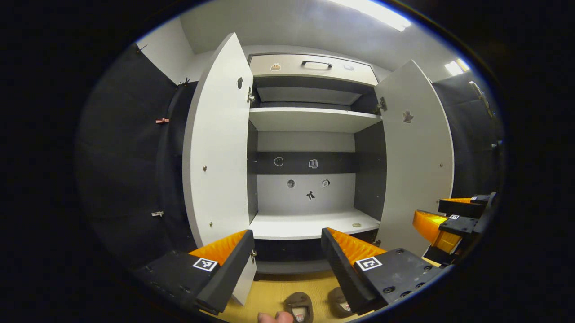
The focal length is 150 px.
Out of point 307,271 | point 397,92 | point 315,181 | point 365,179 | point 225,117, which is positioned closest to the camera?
point 225,117

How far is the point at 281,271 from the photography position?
0.404 metres

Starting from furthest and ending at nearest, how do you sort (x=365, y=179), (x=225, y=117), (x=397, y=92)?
(x=365, y=179) → (x=397, y=92) → (x=225, y=117)

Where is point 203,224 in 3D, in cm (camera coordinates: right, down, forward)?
(-12.1, 10.2, 16.7)

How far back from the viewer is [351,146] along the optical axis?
69.5 cm

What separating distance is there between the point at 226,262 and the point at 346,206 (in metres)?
0.728

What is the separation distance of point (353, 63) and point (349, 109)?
1.031 feet

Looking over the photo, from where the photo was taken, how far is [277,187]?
688 millimetres

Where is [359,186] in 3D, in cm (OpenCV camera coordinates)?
(35.8, 12.8, 63.3)

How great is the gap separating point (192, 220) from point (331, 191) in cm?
65.1

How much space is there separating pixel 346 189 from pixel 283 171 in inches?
13.57

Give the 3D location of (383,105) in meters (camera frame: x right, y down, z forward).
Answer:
(0.349, -0.239, 0.391)

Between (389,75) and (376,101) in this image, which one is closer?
(389,75)

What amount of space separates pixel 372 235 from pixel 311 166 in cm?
46.1

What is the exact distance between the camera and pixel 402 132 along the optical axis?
31.8 cm

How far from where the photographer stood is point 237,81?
290 millimetres

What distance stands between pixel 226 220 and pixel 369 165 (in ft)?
1.894

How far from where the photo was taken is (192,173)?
15.5cm

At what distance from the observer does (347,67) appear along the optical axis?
0.417m

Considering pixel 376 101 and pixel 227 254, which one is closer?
pixel 227 254

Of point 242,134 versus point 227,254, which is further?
point 242,134

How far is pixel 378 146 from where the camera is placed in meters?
0.472

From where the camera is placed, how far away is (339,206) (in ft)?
2.248
